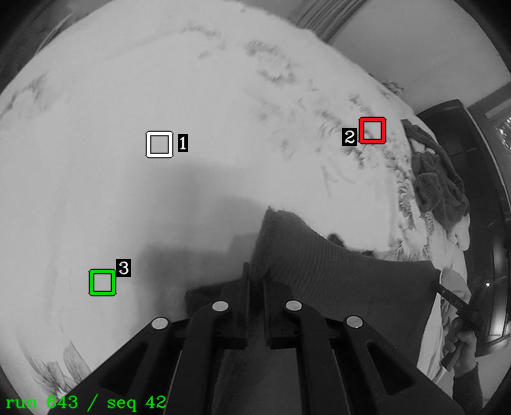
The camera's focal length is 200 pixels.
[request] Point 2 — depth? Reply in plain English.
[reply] Approximately 19.4 inches.
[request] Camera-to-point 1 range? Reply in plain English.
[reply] Its depth is about 8.3 inches.
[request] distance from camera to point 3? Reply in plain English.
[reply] Point 3 sits about 5.3 inches away.
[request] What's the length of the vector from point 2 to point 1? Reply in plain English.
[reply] Somewhere around 23.4 inches.
